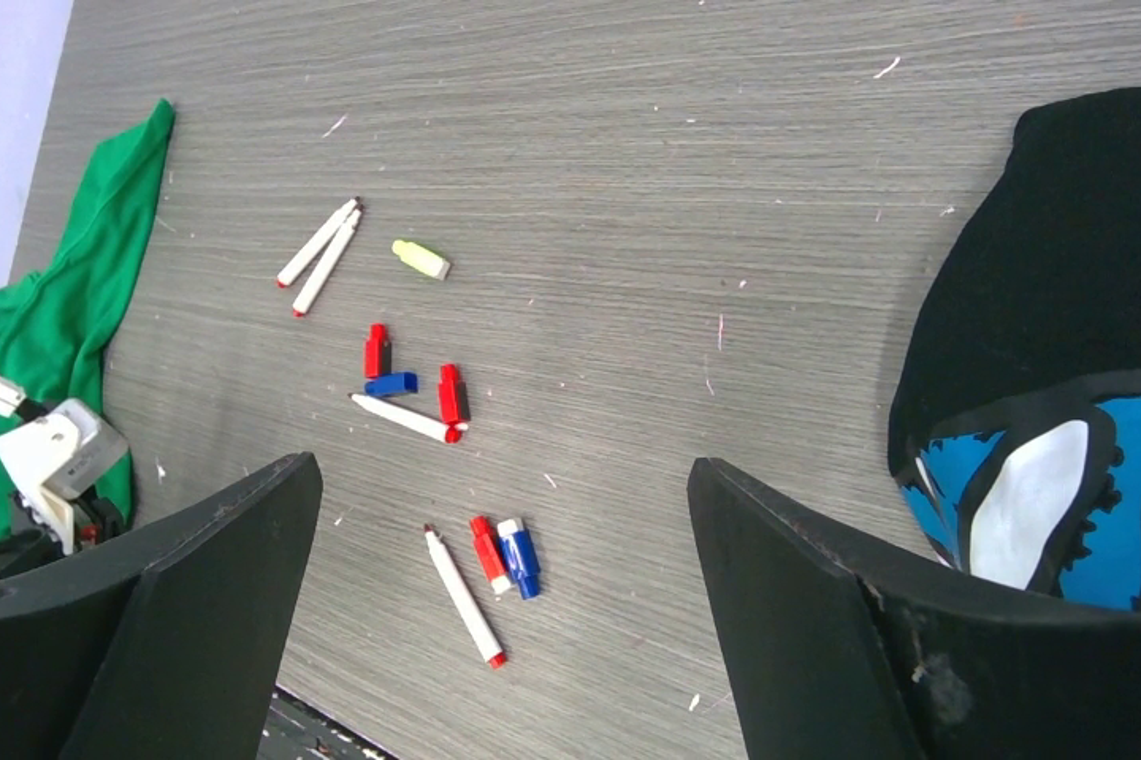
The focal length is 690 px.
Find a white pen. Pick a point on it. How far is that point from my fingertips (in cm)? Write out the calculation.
Where the fingertips would meet: pixel (499, 471), depth: about 14.9 cm
White pen: pixel (454, 581), depth: about 37.3 cm
Forward = object depth - fingertip depth = 37.3 - 14.9 = 22.4 cm
Right of the fingertips: about -2.9 cm
Down from the fingertips: about 8.7 cm
Distance = sqrt(forward^2 + right^2 + down^2) = sqrt(22.4^2 + (-2.9)^2 + 8.7^2) = 24.2 cm
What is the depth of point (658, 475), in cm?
33.0
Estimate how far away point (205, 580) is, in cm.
9.6
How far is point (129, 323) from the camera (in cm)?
57.2
